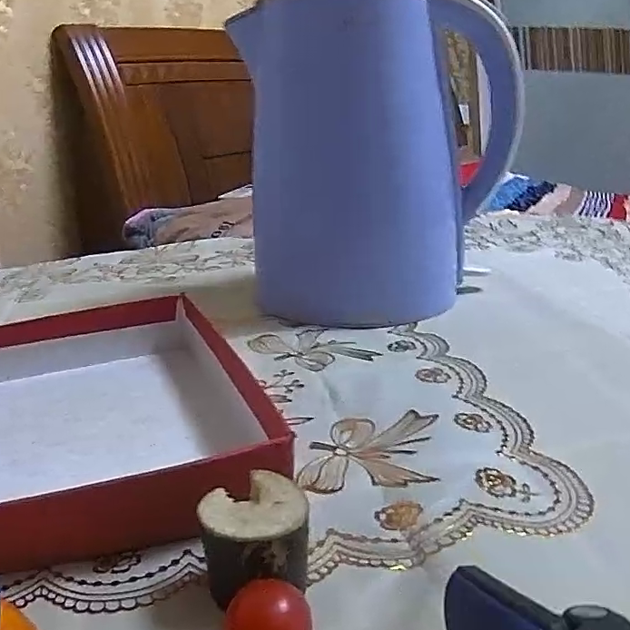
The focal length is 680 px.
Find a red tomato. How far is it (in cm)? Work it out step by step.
Pixel: (268, 618)
Edges: (223, 625), (311, 625)
Apparent span = 311 − 223 = 88 px
Actual span ≈ 2.5 cm
Distance from the camera = focal length × actual span ÷ apparent span = 680 × 2.5 ÷ 88 = 19.3 cm
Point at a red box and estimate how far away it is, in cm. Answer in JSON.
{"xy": [61, 438], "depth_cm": 32.1}
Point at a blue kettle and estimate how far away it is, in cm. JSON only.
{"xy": [359, 209], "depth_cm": 41.3}
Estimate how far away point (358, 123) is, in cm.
39.4
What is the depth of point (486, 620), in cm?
11.0
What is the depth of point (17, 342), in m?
0.386
